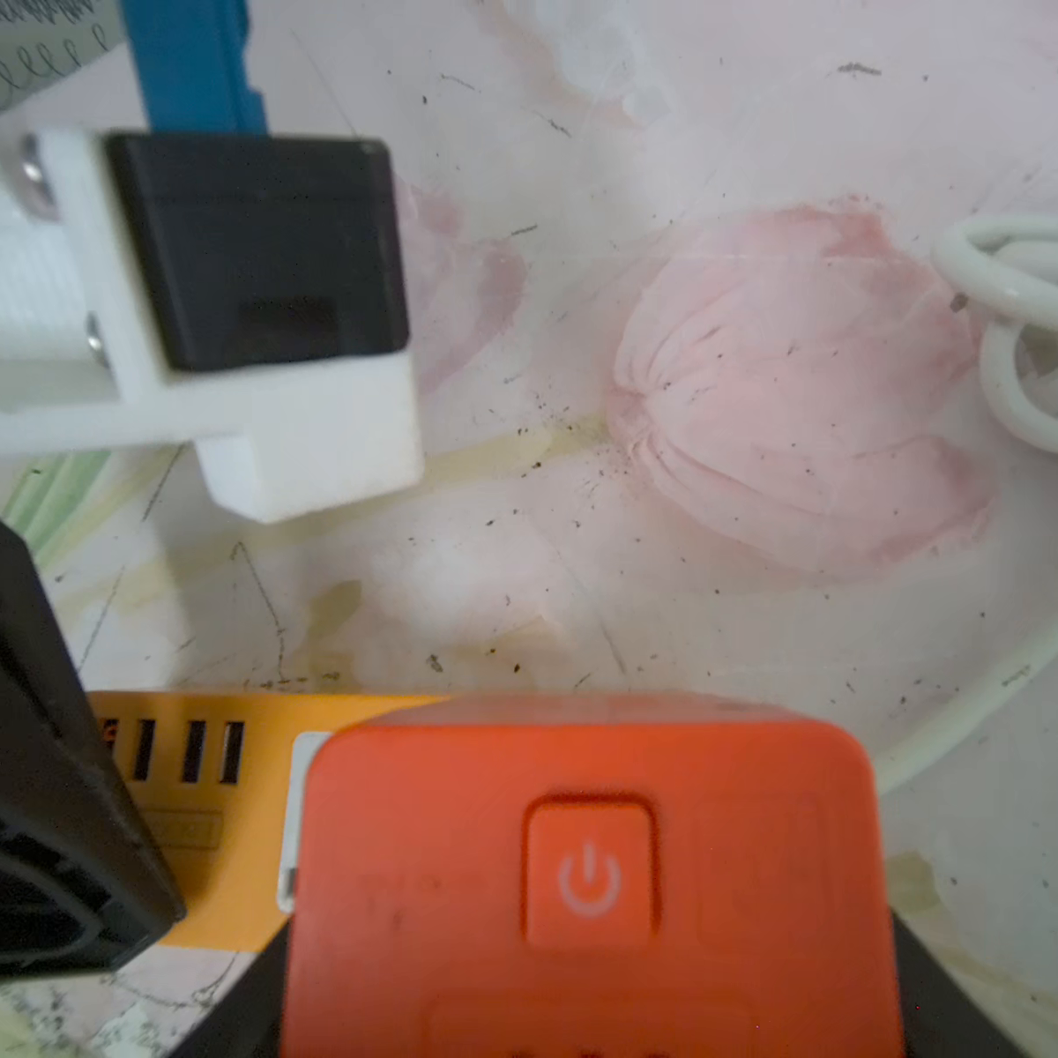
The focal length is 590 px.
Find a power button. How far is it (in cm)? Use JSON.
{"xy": [587, 843], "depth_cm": 5.7}
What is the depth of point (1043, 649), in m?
0.149
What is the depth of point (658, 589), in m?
0.163
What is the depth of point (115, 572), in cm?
17.8
